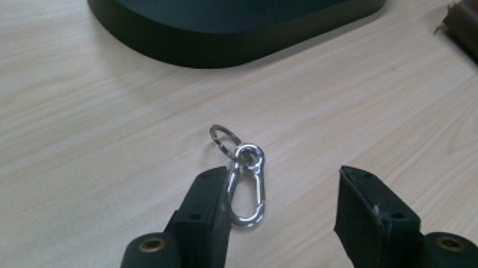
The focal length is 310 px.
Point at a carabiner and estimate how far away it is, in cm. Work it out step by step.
Location: (253, 165)
Edges: (246, 144), (246, 227)
Size in the image = 227 - 144 = 83 px
Physical size ~ 4.8 cm
Distance = focal length * physical size / size in the image = 310 * 4.8 / 83 = 17.9 cm
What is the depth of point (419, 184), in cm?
20.9
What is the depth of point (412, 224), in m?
0.073
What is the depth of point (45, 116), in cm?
16.7
